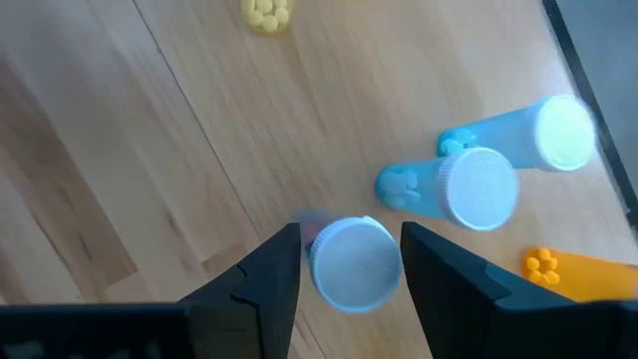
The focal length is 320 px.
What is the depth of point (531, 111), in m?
0.111
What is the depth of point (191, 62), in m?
0.137
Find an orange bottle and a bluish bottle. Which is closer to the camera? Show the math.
Orange bottle: pixel (583, 269), depth ≈ 15.5 cm
Bluish bottle: pixel (351, 262), depth ≈ 9.5 cm
Comparison: 9.5 < 15.5
Closer to the camera: bluish bottle
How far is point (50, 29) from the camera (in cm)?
24.9
